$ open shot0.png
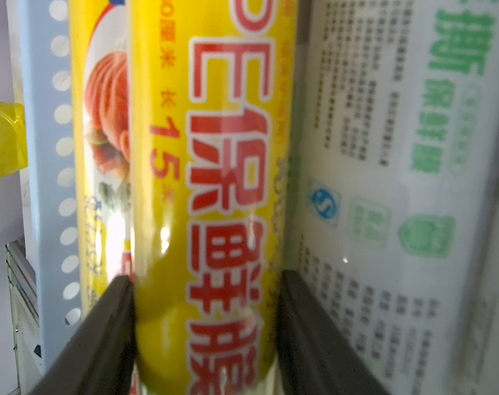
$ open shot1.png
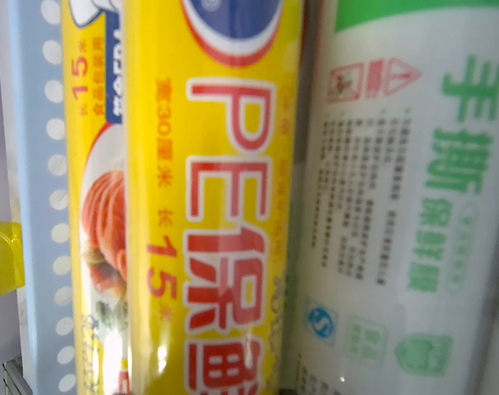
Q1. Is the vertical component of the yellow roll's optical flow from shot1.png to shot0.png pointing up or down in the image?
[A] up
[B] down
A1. A

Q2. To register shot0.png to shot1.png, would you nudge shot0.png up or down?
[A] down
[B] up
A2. A

